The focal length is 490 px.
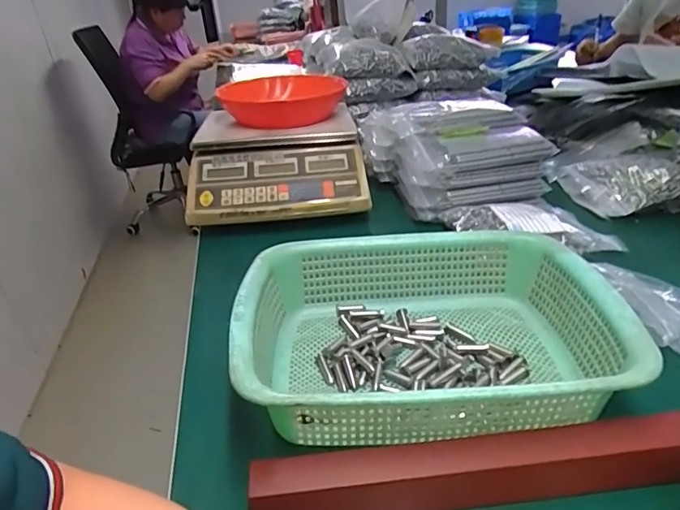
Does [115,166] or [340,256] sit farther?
[115,166]

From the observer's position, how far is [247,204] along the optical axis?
2.177 ft

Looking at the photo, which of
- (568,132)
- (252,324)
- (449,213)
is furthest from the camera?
(568,132)

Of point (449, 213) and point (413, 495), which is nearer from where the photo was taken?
point (413, 495)

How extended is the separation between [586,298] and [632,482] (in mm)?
139

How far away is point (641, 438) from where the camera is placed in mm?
314

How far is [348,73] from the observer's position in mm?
967

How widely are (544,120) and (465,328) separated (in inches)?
23.04

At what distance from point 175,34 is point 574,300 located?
1810 millimetres

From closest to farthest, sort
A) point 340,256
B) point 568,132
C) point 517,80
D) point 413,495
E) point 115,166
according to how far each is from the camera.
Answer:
point 413,495 < point 340,256 < point 568,132 < point 517,80 < point 115,166

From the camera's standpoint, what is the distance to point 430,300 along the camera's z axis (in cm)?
50.3

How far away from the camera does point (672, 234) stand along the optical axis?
2.096 feet

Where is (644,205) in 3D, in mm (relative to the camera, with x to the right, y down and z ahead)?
(400, -66, 643)

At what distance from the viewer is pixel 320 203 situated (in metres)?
0.67

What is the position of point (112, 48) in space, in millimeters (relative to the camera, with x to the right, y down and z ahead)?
(-845, -766, 1816)

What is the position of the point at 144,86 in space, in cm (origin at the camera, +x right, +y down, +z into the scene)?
(-73.3, -63.2, 183.6)

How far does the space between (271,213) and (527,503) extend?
46.1cm

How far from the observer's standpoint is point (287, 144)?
2.331 ft

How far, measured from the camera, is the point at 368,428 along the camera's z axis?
13.10 inches

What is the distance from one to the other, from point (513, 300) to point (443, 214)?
0.663 ft

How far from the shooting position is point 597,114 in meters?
0.82

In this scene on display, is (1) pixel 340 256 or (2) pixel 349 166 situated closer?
(1) pixel 340 256

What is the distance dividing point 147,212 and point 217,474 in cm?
210.5
